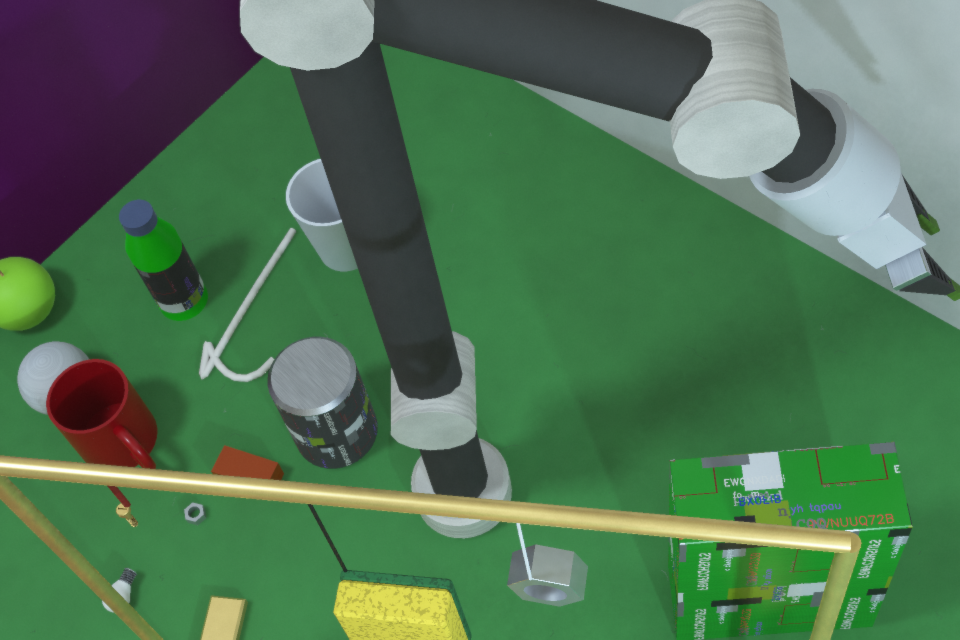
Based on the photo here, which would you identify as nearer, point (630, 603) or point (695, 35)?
point (695, 35)

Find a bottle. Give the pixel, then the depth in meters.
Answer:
(162, 262), 1.237 meters

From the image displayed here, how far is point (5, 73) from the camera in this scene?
1409 millimetres

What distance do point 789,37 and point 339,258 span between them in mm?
457

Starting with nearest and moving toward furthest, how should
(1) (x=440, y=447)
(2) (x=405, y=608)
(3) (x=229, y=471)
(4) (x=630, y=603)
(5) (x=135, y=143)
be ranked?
1. (2) (x=405, y=608)
2. (1) (x=440, y=447)
3. (4) (x=630, y=603)
4. (3) (x=229, y=471)
5. (5) (x=135, y=143)

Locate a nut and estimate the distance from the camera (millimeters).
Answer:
(192, 509), 1212 millimeters

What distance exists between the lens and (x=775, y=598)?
1.033m

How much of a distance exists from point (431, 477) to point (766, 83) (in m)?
0.539

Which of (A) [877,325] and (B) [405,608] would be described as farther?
(A) [877,325]

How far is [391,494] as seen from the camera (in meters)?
0.709

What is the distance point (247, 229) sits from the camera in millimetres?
1364

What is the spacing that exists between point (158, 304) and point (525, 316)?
341 mm

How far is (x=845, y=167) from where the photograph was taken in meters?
0.744

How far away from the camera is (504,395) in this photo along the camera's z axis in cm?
124.0

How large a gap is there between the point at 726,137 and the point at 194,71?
3.484 ft

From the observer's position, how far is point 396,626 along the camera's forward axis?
2.647 feet

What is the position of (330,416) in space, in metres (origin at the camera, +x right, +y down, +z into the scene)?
(-0.121, 0.078, 1.138)

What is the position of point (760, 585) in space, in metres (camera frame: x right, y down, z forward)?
(0.202, 0.191, 1.008)

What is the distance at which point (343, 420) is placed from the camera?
1154 millimetres
